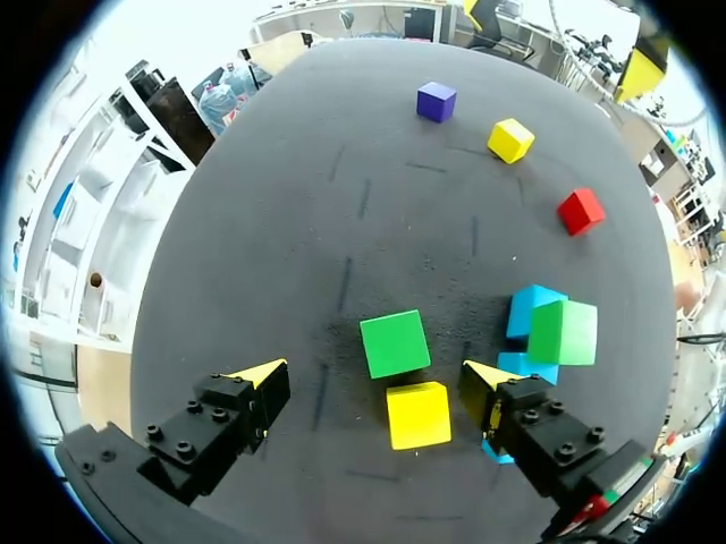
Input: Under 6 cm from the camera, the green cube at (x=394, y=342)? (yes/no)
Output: No
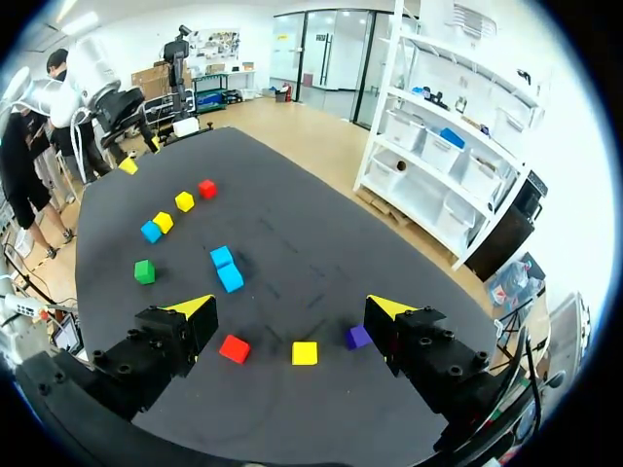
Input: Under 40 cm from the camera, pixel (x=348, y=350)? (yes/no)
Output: Yes
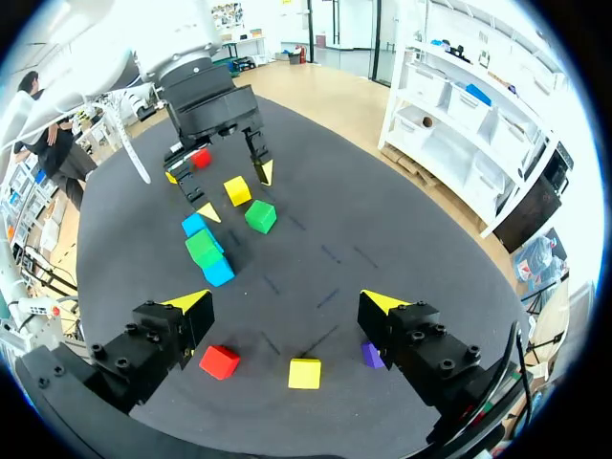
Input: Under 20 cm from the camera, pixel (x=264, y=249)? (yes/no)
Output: No
